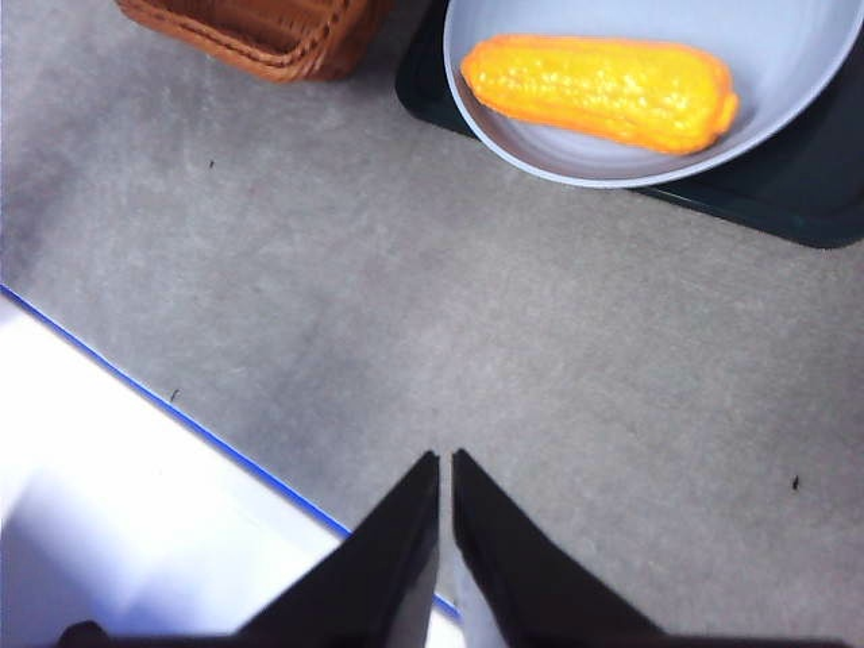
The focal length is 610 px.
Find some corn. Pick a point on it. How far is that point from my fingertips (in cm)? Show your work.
Where the fingertips would meet: at (447, 468), depth ≈ 12.3 cm
Corn: at (601, 92), depth ≈ 28.2 cm
Forward = object depth - fingertip depth = 28.2 - 12.3 = 15.9 cm
Right of the fingertips ≈ 7.2 cm
Down from the fingertips ≈ -13.6 cm
Total distance = sqrt(forward^2 + right^2 + down^2) = sqrt(15.9^2 + 7.2^2 + (-13.6)^2) = 22.1 cm
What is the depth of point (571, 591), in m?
0.072
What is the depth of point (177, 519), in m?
0.370
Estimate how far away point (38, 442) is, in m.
0.425
